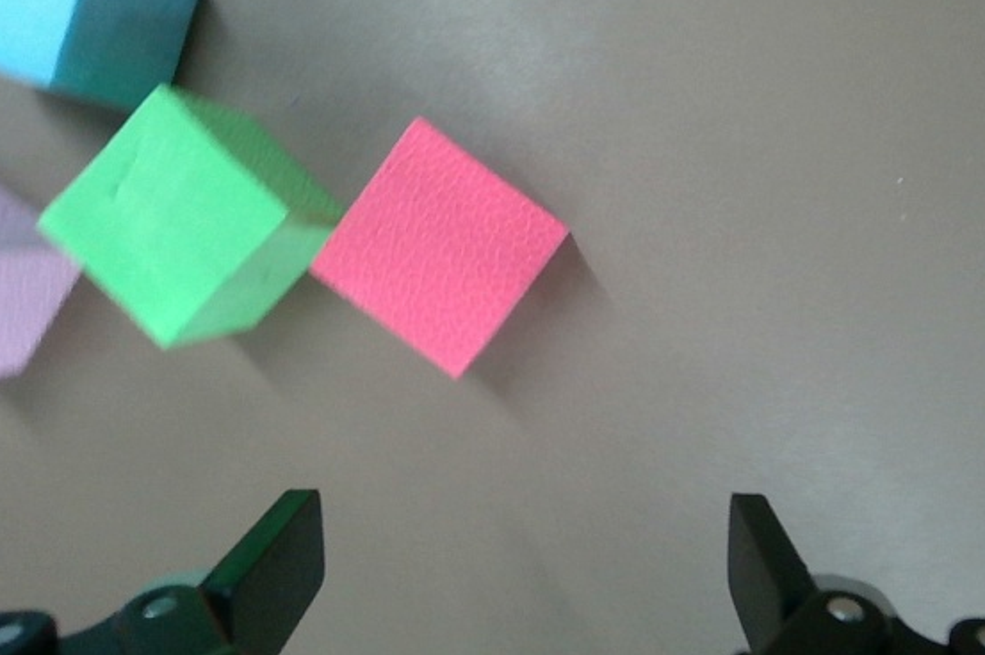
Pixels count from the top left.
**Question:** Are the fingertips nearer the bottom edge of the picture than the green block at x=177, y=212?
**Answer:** Yes.

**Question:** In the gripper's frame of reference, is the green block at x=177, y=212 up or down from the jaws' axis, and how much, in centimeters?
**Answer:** In the gripper frame, the vertical correction needed to align with the green block at x=177, y=212 is 7.6cm up.

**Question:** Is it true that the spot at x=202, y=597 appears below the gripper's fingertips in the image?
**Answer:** Yes.

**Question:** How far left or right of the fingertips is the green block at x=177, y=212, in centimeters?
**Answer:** 11.9cm to the left to line up with the green block at x=177, y=212.

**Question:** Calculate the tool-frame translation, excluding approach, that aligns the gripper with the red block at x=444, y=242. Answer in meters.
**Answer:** The alignment correction needed for the red block at x=444, y=242 in the gripper's own frame is 0.030m to the left and 0.066m up.

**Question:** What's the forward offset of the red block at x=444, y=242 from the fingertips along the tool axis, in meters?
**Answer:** It's 0.063m.

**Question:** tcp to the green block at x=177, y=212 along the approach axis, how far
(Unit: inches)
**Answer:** Something like 2.7in.

